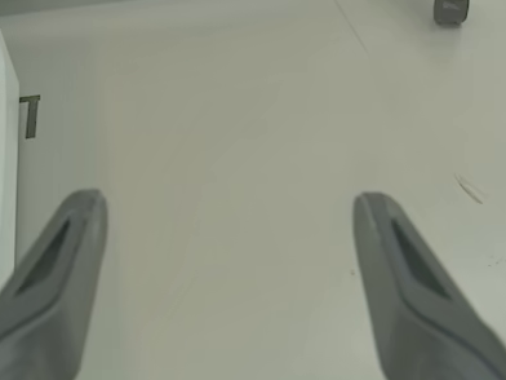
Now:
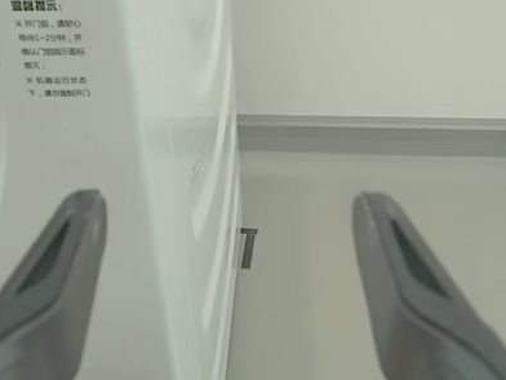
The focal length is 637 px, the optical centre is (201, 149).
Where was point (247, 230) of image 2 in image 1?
[27, 98]
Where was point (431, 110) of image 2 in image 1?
out of view
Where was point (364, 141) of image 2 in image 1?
out of view
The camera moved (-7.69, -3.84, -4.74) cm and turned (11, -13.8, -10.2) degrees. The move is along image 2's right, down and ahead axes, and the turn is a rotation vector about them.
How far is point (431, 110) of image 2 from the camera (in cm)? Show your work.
In image 1: out of view, so can't triangulate
Depth: about 92.3 cm
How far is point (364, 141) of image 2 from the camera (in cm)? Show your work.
In image 1: out of view, so can't triangulate
Depth: about 101.7 cm
